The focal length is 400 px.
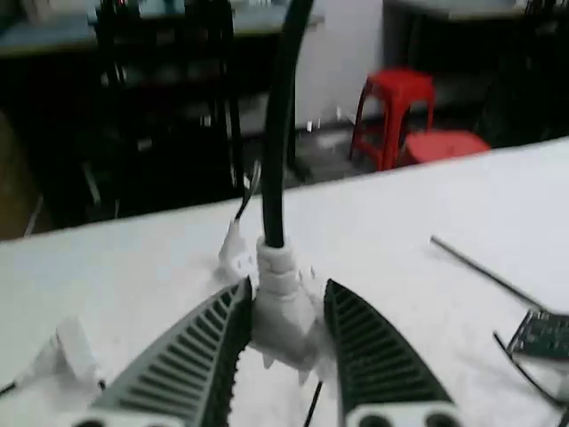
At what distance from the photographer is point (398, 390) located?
0.09m

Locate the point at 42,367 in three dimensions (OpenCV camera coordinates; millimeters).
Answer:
(-176, 119, 305)

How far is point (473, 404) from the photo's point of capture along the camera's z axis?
277 millimetres

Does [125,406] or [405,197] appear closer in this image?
[125,406]

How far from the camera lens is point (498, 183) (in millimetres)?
500

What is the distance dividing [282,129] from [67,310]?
31.6 cm

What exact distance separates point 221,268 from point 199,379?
310mm

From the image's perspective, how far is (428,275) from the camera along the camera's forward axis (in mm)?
375

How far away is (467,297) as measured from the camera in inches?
13.94

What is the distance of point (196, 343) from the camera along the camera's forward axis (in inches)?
3.76

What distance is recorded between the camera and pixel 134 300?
1.173 feet

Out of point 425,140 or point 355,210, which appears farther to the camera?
point 425,140

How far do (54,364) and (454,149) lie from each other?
124.1cm

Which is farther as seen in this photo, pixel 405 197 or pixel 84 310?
pixel 405 197

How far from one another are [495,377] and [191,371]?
28.4cm

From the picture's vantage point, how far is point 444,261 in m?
0.39

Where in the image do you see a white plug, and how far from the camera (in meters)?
(282, 314), 0.120 meters

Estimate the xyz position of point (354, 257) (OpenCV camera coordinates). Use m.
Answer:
(0.076, 0.046, 0.392)
